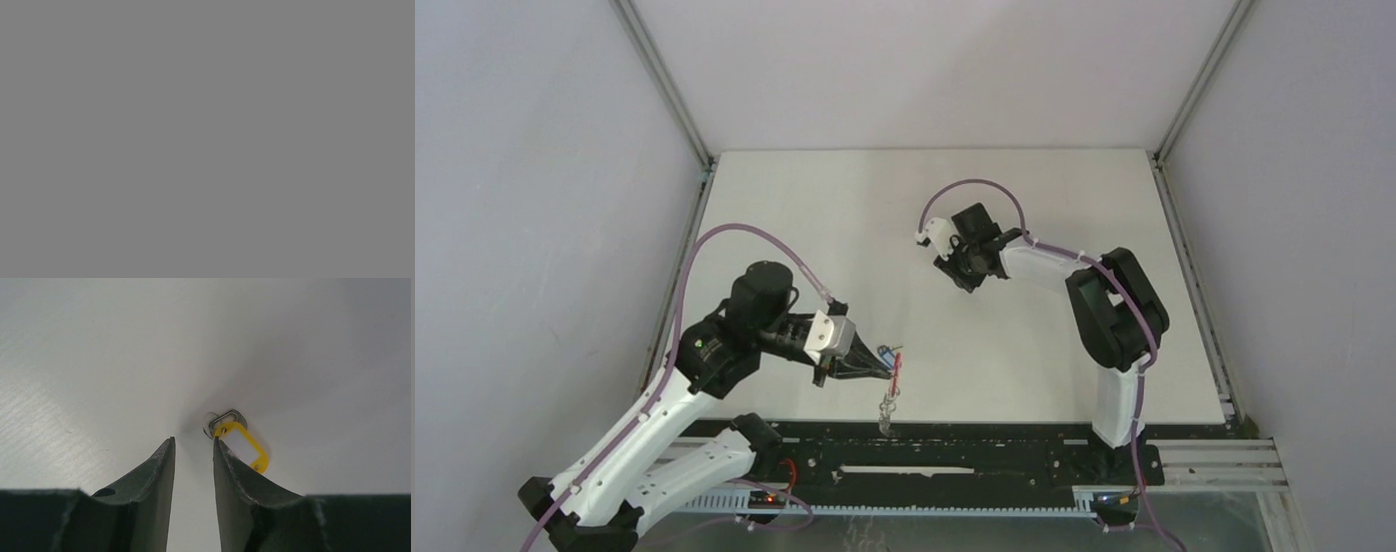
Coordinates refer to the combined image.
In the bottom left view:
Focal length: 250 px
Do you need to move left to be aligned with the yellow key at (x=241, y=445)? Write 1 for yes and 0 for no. 0
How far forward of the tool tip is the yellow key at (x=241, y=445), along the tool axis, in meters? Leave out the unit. 0.010
